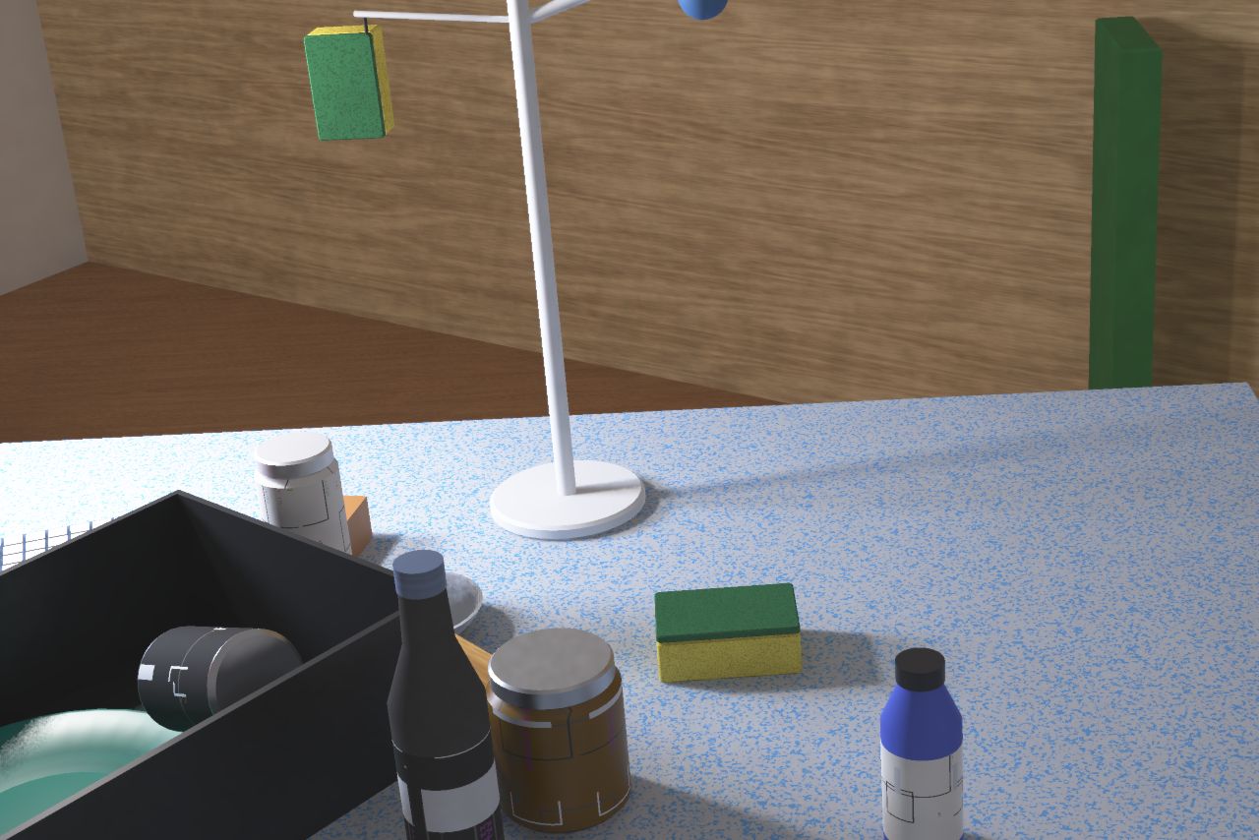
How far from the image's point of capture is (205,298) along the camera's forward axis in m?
4.848

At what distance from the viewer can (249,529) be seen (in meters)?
1.464

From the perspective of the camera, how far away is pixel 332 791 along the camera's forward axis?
4.250ft

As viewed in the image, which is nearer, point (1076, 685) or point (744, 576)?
point (1076, 685)

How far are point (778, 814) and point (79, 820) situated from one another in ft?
1.446

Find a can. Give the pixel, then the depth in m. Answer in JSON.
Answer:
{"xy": [209, 671], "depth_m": 1.271}

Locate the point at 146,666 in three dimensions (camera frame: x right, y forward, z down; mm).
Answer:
(-334, 1341, 170)

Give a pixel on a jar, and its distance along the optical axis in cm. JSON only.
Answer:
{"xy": [558, 730], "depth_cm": 123.1}

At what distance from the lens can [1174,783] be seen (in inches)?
49.91

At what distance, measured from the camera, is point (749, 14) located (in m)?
3.673

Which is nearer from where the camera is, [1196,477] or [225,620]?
[225,620]

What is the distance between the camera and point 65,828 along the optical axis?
1133 millimetres

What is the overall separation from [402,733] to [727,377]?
2.911 meters

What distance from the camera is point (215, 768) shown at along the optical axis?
1.212 metres

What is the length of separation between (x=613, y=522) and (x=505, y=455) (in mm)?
201

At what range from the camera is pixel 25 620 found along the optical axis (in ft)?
4.703

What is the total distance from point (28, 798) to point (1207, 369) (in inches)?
98.92

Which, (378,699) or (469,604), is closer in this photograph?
(378,699)

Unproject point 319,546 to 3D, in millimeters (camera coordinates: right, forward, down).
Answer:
(-226, 1413, 92)
